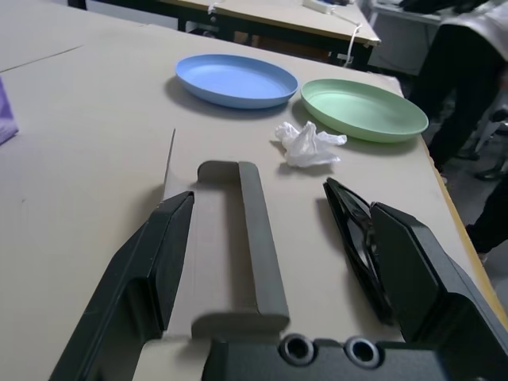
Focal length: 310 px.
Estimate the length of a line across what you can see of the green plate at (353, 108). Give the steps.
Actual span ≈ 18.8 cm
Endpoints: (302, 96), (426, 127)
Span in the image = √((426 − 302)² + (127 − 96)²) = 128 px
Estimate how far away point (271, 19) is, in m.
0.959
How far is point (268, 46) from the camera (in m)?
1.040
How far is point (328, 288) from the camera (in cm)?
23.6
